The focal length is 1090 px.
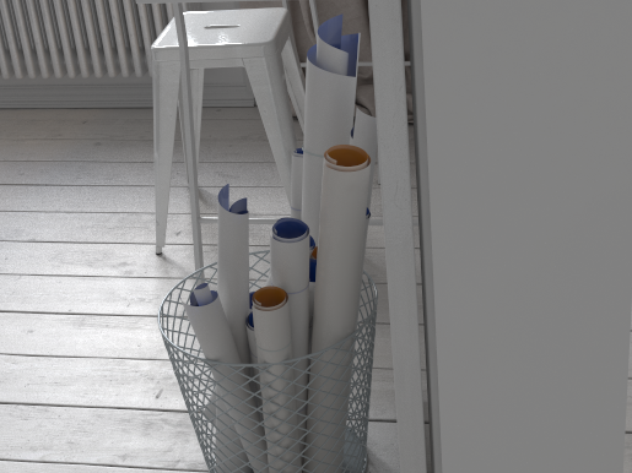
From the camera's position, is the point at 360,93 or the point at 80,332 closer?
the point at 80,332

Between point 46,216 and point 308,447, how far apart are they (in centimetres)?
146

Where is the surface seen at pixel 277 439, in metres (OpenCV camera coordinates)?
(-0.06, 0.33, 1.79)

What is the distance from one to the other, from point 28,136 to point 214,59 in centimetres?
125

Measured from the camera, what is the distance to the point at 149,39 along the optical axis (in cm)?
354

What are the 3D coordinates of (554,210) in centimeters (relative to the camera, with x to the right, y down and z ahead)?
(26, -3, 119)

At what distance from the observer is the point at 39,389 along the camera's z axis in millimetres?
2304

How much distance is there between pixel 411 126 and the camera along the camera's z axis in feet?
11.2

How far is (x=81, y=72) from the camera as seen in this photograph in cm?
365

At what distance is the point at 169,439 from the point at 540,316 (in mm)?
1058

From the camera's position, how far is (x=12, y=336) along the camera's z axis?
250 cm

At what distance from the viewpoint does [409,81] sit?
3.41m

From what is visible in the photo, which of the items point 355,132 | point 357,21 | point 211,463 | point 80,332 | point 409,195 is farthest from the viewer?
point 357,21

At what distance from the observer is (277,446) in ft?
5.87

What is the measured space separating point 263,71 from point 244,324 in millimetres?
982

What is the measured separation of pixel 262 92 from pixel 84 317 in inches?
26.5

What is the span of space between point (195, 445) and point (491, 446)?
0.87 m

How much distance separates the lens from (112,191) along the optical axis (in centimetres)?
317

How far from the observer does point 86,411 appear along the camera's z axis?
2.22 meters

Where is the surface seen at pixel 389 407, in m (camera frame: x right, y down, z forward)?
(0.15, 0.34, 2.14)

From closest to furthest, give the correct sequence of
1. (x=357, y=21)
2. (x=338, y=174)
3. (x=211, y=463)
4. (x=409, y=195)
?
(x=409, y=195)
(x=338, y=174)
(x=211, y=463)
(x=357, y=21)

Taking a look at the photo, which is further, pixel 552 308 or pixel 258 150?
pixel 258 150

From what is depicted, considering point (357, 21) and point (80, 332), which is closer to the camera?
point (80, 332)
